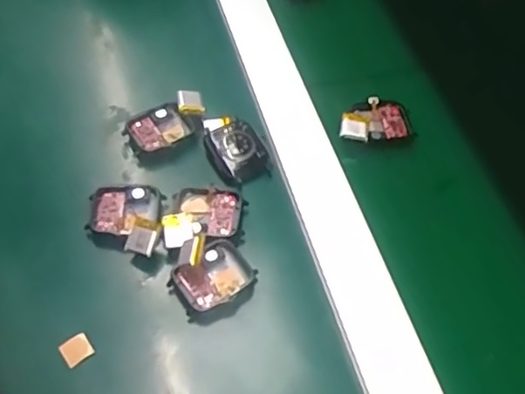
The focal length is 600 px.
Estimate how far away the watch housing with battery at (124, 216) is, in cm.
37.4
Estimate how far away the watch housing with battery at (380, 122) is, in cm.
42.7
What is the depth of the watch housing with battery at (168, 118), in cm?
42.0
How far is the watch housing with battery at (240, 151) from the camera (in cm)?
40.7
